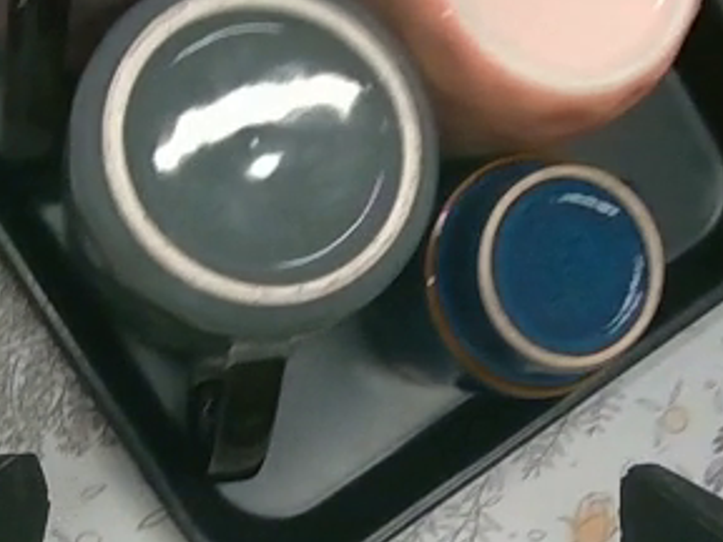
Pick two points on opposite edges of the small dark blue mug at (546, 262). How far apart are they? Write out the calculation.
Actual size ≈ 6.5 cm
Edge pixels: (462, 385), (609, 173)
Apparent size = √((609 - 462)² + (385 - 173)²) = 258 px
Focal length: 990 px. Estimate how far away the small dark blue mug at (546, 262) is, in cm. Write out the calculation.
Distance from the camera = focal length · actual size / apparent size = 990 · 6.5 / 258 = 24.9 cm
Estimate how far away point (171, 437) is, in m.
0.290
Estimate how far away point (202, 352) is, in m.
0.251
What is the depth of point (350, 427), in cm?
30.9
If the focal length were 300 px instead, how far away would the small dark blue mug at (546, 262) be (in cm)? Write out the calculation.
Distance from the camera = focal length · actual size / apparent size = 300 · 6.5 / 258 = 7.6 cm
